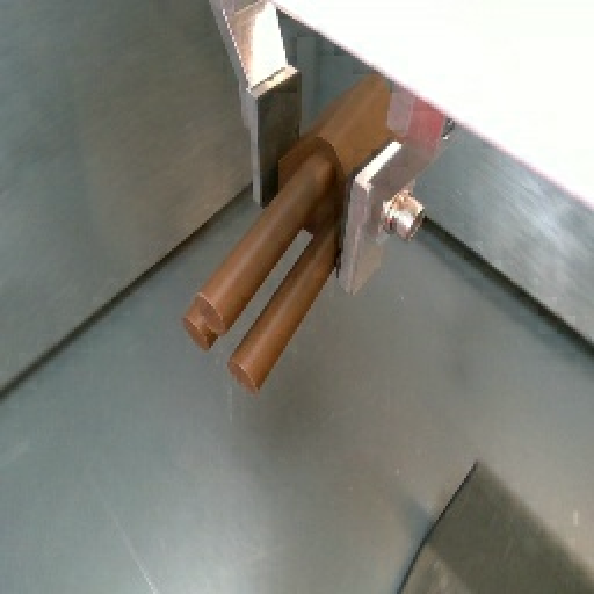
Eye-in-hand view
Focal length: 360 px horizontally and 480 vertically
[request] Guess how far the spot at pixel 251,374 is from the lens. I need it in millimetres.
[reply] About 113 millimetres.
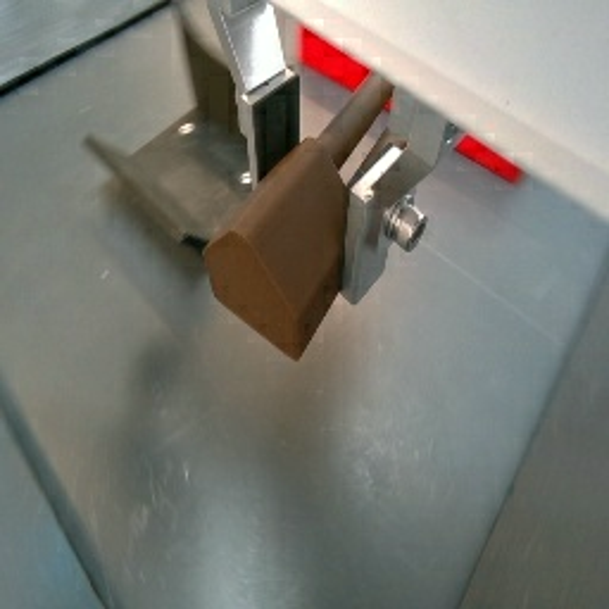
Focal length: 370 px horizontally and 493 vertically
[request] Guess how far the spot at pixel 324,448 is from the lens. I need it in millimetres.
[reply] About 205 millimetres.
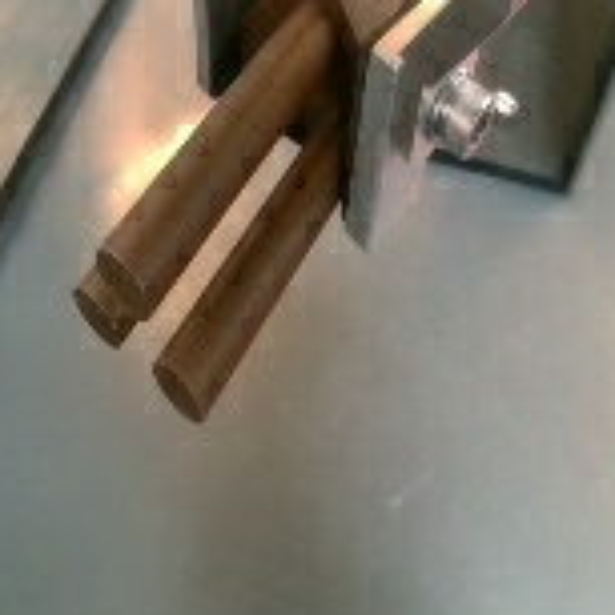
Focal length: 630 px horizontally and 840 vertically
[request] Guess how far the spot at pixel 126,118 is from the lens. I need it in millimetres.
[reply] About 280 millimetres.
